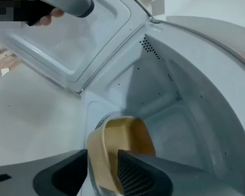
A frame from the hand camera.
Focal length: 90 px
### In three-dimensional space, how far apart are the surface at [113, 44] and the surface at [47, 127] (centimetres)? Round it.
21 centimetres

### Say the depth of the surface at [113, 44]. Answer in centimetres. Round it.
It's roughly 16 centimetres from the lens.

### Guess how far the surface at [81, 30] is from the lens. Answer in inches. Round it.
About 6 inches from the camera.

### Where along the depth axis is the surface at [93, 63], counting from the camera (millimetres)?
Somewhere near 180 millimetres.

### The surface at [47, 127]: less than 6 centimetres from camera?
No

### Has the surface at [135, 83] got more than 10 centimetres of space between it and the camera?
Yes

